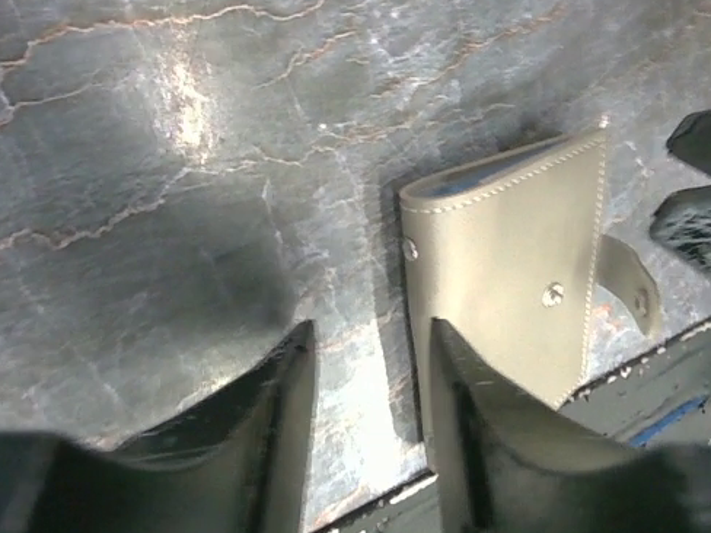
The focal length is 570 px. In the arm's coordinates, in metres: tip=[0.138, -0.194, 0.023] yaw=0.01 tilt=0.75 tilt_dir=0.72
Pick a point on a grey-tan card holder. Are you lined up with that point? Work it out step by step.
Grey-tan card holder: pixel (507, 249)
Spot straight below the gripper: (338, 313)
Offset right in the image ≈ 0.047 m
Offset up in the image ≈ 0.015 m
Image right, in the arm's axes = (cos(yaw), sin(yaw)) = (cos(0.01), sin(0.01)) = (1.000, 0.010)
Image up, in the arm's axes = (-sin(yaw), cos(yaw)) = (-0.010, 1.000)
Move = offset right · image right + offset up · image up = 0.047 · (1.000, 0.010) + 0.015 · (-0.010, 1.000) = (0.047, 0.015) m
New position = tip + move = (0.138, -0.194) + (0.047, 0.015) = (0.185, -0.179) m
Distance to move = √(0.047² + 0.015²) = 0.049 m
Lined up (within 0.02 m)? 0.049 ≥ 0.02, so no
